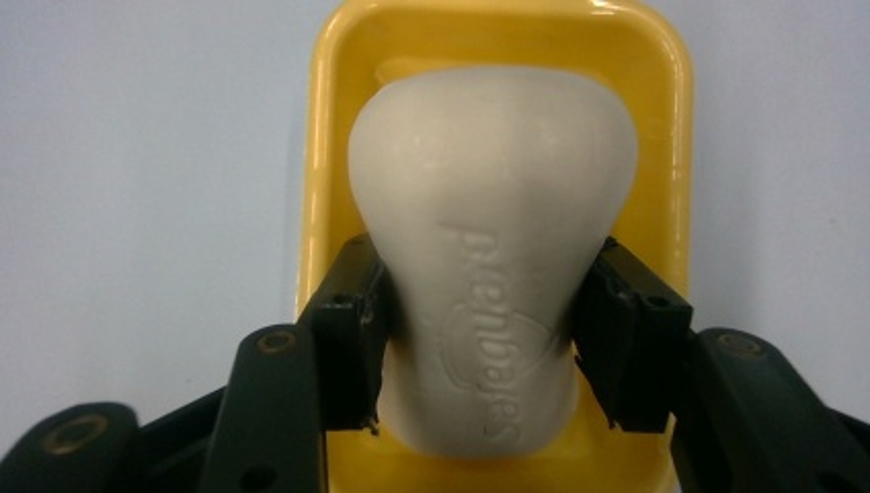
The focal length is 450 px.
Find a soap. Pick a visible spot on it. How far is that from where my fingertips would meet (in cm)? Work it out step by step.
Where the fingertips would meet: pixel (469, 280), depth ≈ 11.2 cm
Soap: pixel (493, 148), depth ≈ 6.3 cm
Forward = object depth - fingertip depth = 6.3 - 11.2 = -4.9 cm
Right of the fingertips ≈ -0.1 cm
Down from the fingertips ≈ -2.2 cm
Straight-line distance = √(forward² + right² + down²) = √((-4.9)² + (-0.1)² + (-2.2)²) = 5.4 cm
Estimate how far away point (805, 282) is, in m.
0.145
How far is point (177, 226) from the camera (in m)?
0.138
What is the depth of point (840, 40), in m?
0.146
